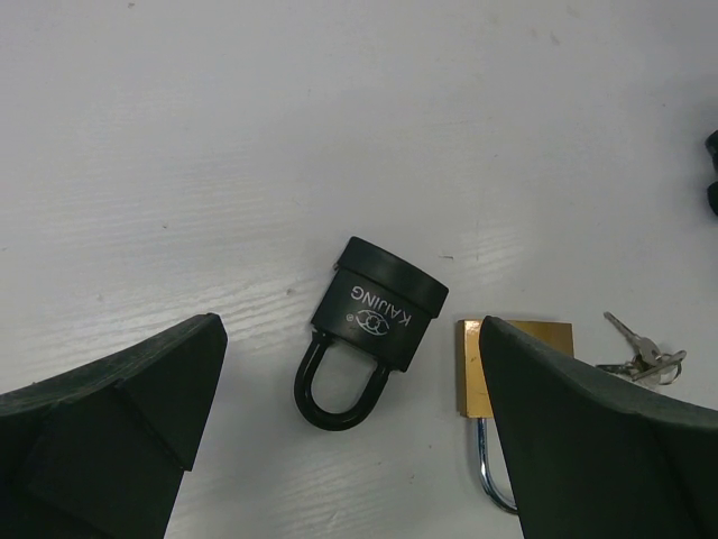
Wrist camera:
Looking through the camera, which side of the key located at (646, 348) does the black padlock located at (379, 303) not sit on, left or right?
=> right
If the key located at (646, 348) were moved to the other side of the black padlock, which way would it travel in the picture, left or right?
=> left
